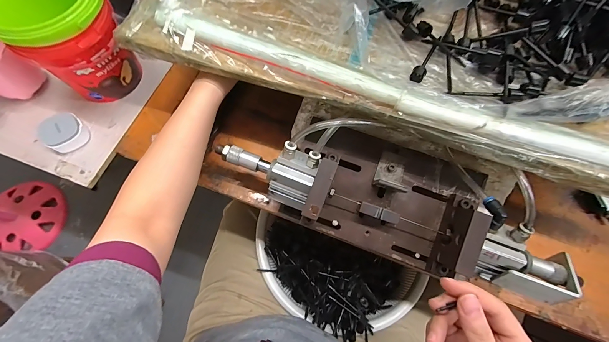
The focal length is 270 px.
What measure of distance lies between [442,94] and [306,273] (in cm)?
39.1

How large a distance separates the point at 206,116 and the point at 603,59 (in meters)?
0.464

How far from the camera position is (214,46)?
0.321 meters

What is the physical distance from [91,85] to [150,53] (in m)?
0.154

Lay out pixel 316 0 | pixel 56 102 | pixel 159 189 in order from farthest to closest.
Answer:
pixel 56 102 > pixel 316 0 > pixel 159 189

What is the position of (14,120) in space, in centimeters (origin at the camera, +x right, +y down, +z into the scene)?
(-46.7, -8.1, 44.2)

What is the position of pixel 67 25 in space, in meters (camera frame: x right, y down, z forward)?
(-0.283, -0.174, 0.327)

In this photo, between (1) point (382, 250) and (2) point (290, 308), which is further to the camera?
(2) point (290, 308)

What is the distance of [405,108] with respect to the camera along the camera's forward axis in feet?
0.964

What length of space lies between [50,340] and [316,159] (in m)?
0.255

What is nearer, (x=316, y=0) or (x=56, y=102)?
(x=316, y=0)

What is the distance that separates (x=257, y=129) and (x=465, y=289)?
354 millimetres

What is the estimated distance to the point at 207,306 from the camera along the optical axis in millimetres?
493

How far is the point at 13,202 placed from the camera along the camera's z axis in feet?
3.493

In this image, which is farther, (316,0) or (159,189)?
(316,0)

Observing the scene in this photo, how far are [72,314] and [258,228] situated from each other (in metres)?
0.395

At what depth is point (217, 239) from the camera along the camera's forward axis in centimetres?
60.7

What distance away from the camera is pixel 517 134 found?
0.284 m

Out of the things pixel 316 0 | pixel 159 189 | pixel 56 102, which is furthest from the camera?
pixel 56 102

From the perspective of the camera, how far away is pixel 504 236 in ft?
1.015

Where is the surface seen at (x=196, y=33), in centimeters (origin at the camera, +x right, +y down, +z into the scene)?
(-12.7, -16.1, 32.1)

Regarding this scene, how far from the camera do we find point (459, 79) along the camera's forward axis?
324 mm

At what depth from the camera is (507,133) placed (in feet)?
0.934
